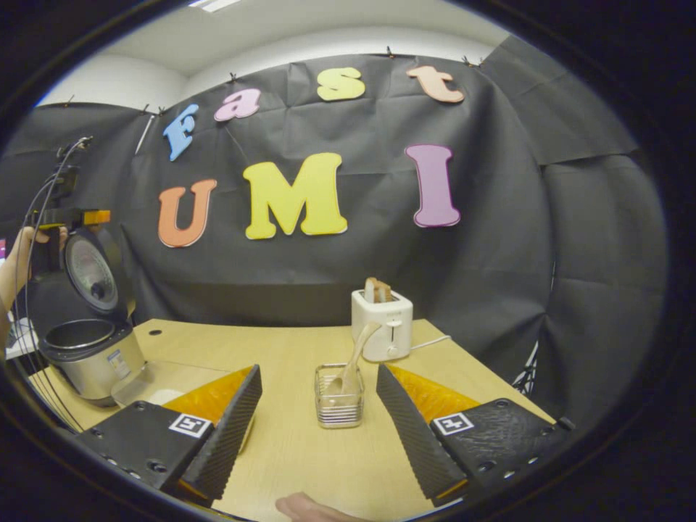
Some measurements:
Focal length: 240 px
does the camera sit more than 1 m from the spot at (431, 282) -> no
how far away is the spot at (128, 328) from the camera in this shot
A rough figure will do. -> 32 cm
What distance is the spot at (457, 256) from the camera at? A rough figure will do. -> 74 cm
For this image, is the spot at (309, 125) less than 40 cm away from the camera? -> no
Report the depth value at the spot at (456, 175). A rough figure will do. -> 69 cm
